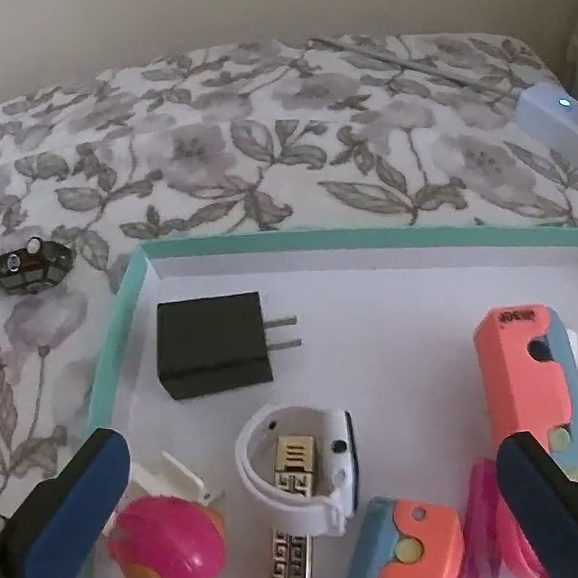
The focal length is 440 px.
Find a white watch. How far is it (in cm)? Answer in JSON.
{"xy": [335, 484], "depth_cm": 14.6}
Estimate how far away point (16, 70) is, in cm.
43.7
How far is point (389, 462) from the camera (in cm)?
18.7
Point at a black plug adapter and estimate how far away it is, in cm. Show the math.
Pixel: (215, 354)
Opposite edges: (220, 296), (233, 389)
Apparent span = sqrt((233 - 220)^2 + (389 - 296)^2) = 94 px
Actual span: about 4.4 cm
Distance = focal length * actual span / apparent span = 440 * 4.4 / 94 = 20.6 cm
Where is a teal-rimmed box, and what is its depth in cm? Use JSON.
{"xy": [111, 365], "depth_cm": 20.0}
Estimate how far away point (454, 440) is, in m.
0.189
